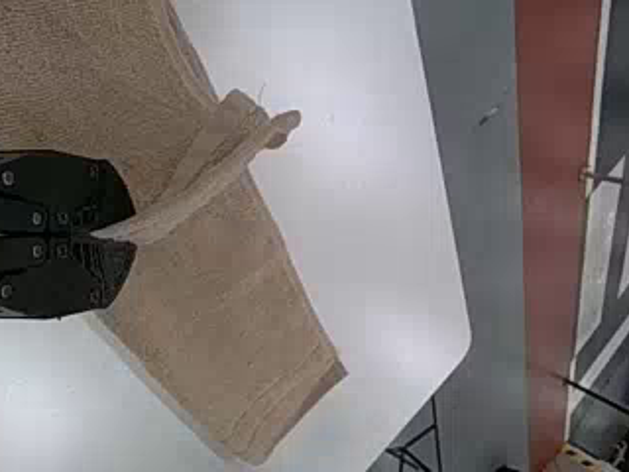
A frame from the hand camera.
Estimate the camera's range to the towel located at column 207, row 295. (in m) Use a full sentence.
In this image, the depth of the towel located at column 207, row 295 is roughly 0.370m.

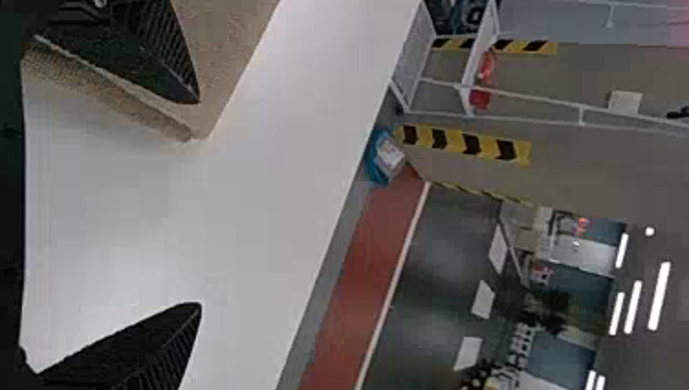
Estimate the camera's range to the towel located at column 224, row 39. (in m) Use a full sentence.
In this image, the depth of the towel located at column 224, row 39 is roughly 0.306m.

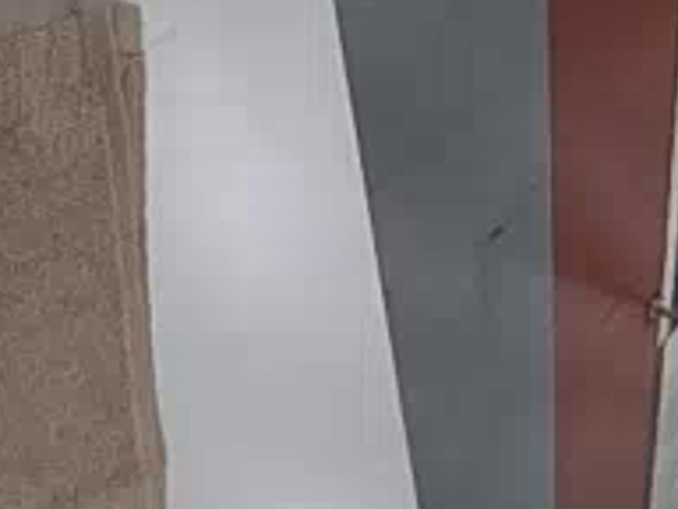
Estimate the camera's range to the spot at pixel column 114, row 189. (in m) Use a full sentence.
In this image, the depth of the spot at pixel column 114, row 189 is roughly 0.266m.

